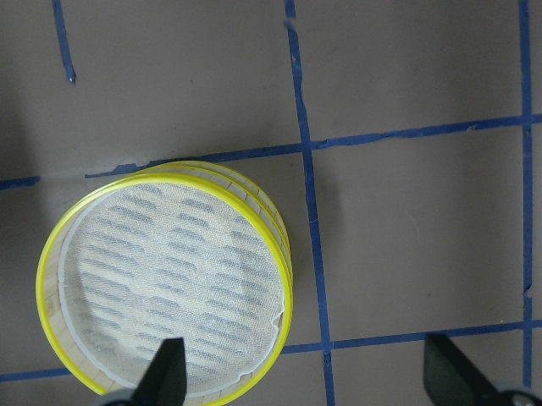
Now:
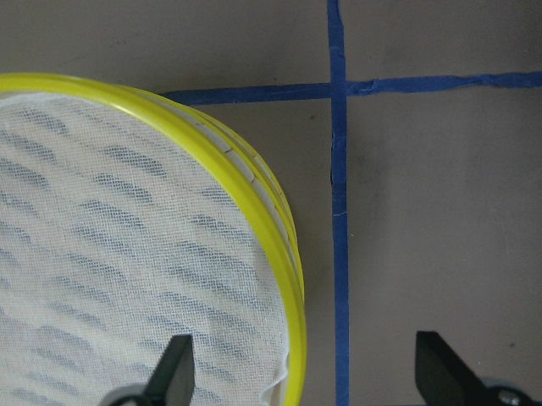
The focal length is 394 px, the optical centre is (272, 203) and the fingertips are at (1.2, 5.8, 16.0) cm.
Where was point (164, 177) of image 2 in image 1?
[214, 213]
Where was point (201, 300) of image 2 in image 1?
[237, 276]
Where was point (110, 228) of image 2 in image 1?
[187, 241]
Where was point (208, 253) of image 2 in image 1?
[239, 250]
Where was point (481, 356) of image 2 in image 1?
[410, 303]
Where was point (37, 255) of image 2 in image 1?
[149, 258]
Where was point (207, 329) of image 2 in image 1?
[241, 291]
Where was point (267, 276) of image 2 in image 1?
[271, 260]
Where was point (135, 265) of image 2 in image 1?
[201, 259]
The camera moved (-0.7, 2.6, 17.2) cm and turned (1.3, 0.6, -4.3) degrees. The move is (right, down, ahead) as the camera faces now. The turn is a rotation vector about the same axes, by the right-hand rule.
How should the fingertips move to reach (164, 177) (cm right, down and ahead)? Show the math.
Same point in image 1: (214, 213)
Lens distortion: small
With the camera's turn undone = (214, 213) rotated by (-1.3, -0.6, 4.3) degrees = (209, 217)
Disparity in x = 209 - 164 = 45 px
Pixels from centre = 209 - 272 = -63 px
Depth = (focal length × move right - pixels from centre × move ahead) / disparity = (394 × (-0.7) - (-63) × 17.2) / 45 = (-275.8 - (-1083.6)) / 45 = 807.8 / 45 = 18.0 cm
Right of the camera = (x - centre x) × depth / focal length = (164 - 272) × 18.0 / 394 = -4.9 cm
Down from the camera = (y - centre y) × depth / focal length = (177 - 203) × 18.0 / 394 = -1.2 cm
From the fingertips = (right, down, depth) - fingertips = (-4.9, -1.2, 18.0) - (1.2, 5.8, 16.0) = (-6.1, -7.0, 2.0) cm
Between the fingers? no
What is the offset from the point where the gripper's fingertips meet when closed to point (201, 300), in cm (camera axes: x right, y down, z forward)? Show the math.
Same point in image 1: (237, 276)
Lens distortion: small
With the camera's turn undone = (237, 276) rotated by (-1.3, -0.6, 4.3) degrees = (227, 282)
Disparity in x = 227 - 201 = 26 px
Pixels from centre = 227 - 272 = -45 px
Depth = (focal length × move right - pixels from centre × move ahead) / disparity = (394 × (-0.7) - (-45) × 17.2) / 26 = (-275.8 - (-774)) / 26 = 498.2 / 26 = 19.2 cm
Right of the camera = (x - centre x) × depth / focal length = (201 - 272) × 19.2 / 394 = -3.5 cm
Down from the camera = (y - centre y) × depth / focal length = (300 - 203) × 19.2 / 394 = 4.7 cm
From the fingertips = (right, down, depth) - fingertips = (-3.5, 4.7, 19.2) - (1.2, 5.8, 16.0) = (-4.7, -1.1, 3.2) cm
Between the fingers? no
